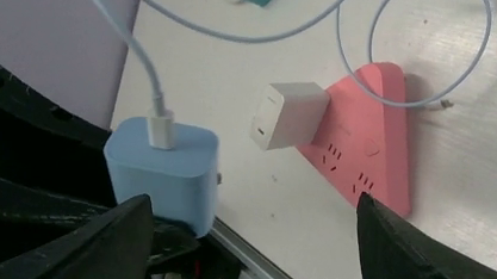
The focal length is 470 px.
Query: To approach the pink power strip from its side facing toward the gripper, should you come in from the right or left, in the camera's view?
Result: Left
Query: Which way, left or right, is the correct direction to pan the camera to centre the pink power strip?
Result: Right
